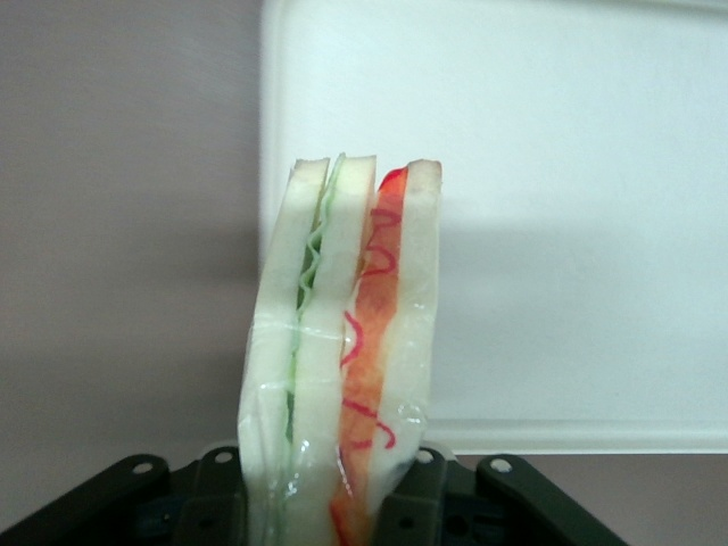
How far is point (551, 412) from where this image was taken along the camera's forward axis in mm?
288

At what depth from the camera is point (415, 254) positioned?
11.3 cm

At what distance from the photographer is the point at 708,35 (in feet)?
0.774

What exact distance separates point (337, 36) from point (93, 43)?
0.117 metres

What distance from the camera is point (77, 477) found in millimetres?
271

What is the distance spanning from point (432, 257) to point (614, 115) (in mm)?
195

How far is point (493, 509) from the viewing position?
0.103m

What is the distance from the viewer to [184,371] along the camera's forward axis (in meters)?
0.260

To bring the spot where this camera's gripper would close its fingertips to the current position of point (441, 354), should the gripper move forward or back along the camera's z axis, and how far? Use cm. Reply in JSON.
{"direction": "forward", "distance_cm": 10.5}

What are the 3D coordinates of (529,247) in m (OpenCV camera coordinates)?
(0.094, -0.018, 0.256)

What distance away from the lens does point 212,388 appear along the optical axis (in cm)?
26.4

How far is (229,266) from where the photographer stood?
9.67 inches

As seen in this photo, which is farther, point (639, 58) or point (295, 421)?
point (639, 58)

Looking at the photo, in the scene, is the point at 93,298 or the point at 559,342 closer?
the point at 93,298

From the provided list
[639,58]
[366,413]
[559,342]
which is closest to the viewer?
[366,413]

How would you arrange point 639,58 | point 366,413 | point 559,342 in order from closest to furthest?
point 366,413, point 639,58, point 559,342

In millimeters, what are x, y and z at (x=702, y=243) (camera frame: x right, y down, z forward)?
(204, -21, 267)

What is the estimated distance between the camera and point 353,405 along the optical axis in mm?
98

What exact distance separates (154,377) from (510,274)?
218 millimetres

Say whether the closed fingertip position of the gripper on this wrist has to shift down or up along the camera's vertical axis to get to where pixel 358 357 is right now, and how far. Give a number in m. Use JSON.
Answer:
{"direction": "up", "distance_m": 0.034}

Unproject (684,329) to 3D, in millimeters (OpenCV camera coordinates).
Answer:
(204, 32, 281)

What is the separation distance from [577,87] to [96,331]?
29.8cm

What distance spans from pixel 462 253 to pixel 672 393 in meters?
0.180

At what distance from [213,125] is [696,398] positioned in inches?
13.72

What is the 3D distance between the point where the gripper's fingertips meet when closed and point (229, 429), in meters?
0.137

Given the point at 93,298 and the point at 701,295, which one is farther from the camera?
the point at 701,295

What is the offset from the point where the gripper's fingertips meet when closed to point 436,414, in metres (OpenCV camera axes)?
(0.056, 0.033, 0.115)
